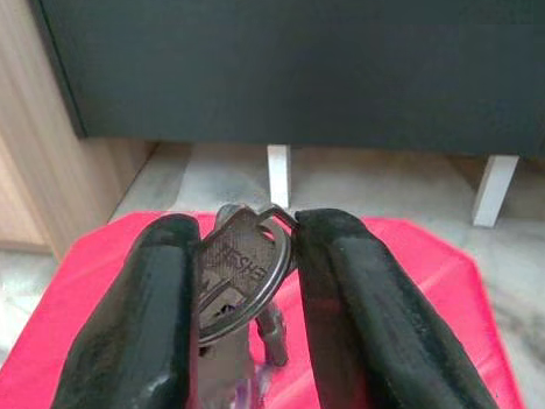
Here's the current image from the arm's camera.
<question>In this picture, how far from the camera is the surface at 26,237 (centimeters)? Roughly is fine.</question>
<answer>80</answer>
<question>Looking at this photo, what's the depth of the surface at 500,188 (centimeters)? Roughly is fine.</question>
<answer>86</answer>
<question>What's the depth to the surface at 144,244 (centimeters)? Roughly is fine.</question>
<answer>8</answer>
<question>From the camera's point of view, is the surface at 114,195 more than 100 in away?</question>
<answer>Nope.</answer>
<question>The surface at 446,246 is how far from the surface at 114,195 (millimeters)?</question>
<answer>816</answer>
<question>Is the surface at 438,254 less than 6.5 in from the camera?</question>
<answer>Nope.</answer>
